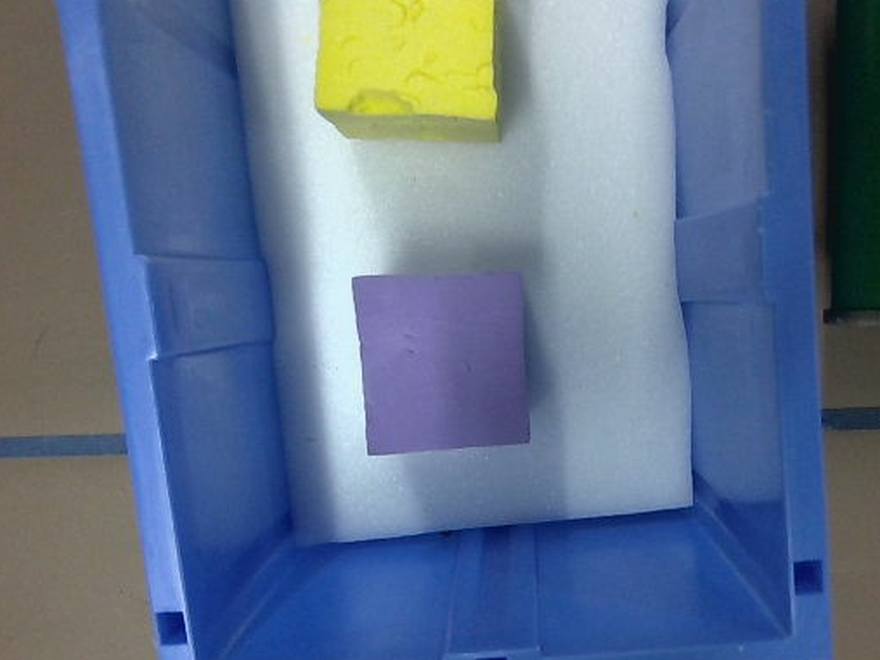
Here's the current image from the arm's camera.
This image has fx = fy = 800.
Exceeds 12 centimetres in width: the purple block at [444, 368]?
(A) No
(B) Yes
A
